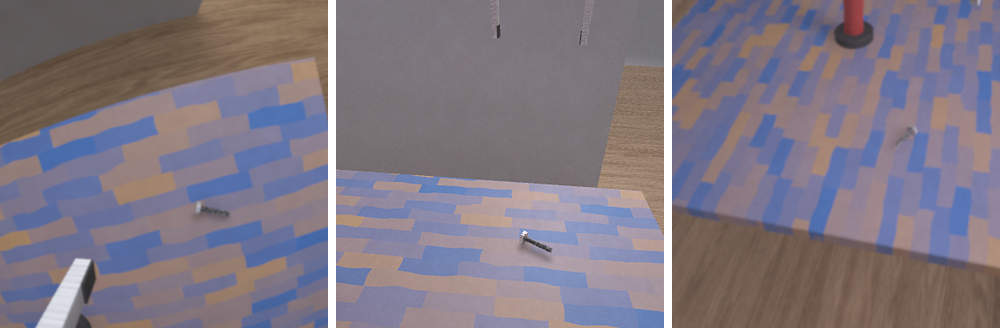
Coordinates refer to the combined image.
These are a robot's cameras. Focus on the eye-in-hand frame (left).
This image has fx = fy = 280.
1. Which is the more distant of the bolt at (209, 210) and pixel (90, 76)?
Pixel (90, 76)
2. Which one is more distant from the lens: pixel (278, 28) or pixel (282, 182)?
Pixel (278, 28)
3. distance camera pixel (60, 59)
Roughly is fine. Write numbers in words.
One hundred ten centimetres
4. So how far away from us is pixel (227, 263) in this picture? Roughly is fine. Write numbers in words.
Forty-one centimetres
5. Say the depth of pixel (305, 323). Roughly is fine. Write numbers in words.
Forty-four centimetres
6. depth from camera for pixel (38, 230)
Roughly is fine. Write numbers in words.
Forty centimetres
